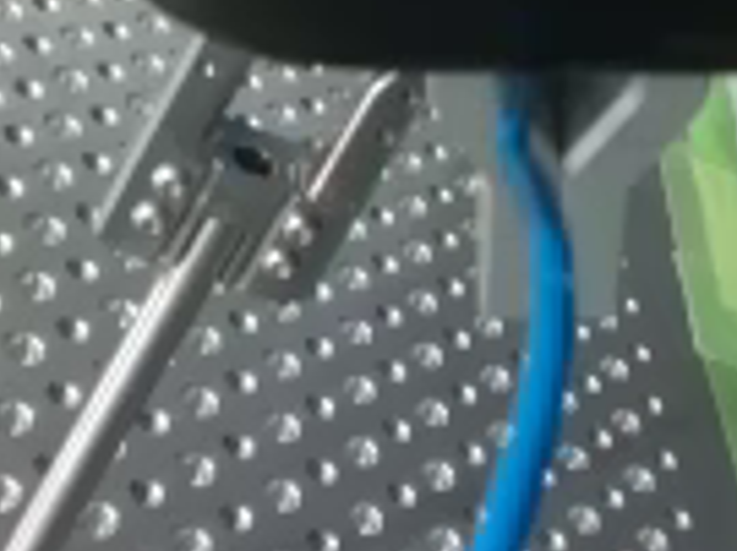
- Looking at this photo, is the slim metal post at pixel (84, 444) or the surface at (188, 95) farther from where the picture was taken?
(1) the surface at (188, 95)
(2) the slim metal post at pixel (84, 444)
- (2) the slim metal post at pixel (84, 444)
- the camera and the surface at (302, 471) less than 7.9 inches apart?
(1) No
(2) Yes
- (1) No
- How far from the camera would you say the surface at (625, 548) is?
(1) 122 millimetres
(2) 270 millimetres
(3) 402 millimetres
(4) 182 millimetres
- (3) 402 millimetres
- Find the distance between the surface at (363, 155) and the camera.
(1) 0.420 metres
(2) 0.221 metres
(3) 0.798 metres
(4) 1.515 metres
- (2) 0.221 metres
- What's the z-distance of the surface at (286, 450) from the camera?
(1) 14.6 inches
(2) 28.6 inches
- (1) 14.6 inches
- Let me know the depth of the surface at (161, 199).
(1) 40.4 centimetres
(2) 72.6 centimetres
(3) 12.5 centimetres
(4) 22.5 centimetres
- (4) 22.5 centimetres
